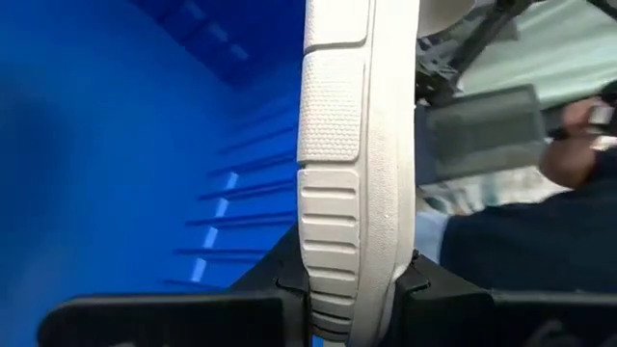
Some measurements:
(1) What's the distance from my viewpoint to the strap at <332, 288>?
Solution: about 6.8 centimetres
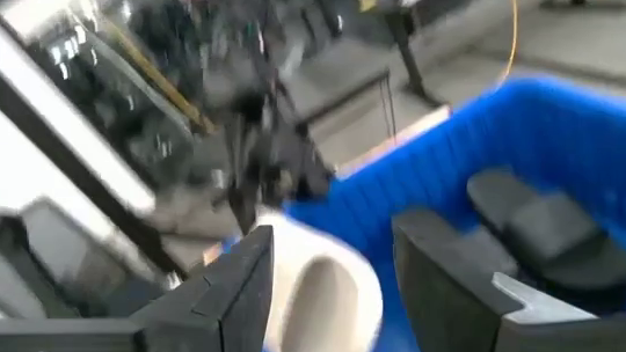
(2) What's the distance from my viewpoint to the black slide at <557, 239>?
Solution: about 47.3 centimetres
